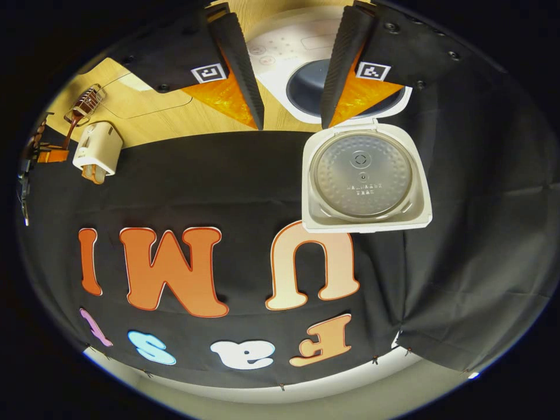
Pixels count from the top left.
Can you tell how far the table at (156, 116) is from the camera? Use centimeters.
42.2 cm, roughly.
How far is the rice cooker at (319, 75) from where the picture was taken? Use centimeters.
Close to 29.7 cm.
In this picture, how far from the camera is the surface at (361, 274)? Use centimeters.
Close to 62.5 cm.
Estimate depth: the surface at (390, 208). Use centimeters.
28.0 cm or so.
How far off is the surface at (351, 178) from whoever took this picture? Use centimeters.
It's roughly 32.6 cm from the lens.
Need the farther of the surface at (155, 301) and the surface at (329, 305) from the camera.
The surface at (329, 305) is further.
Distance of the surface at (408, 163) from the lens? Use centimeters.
The surface at (408, 163) sits about 27.7 cm away.
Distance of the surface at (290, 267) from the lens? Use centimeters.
About 52.7 cm from the camera.
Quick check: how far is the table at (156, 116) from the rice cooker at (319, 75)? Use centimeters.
Around 49.3 cm, point to point.
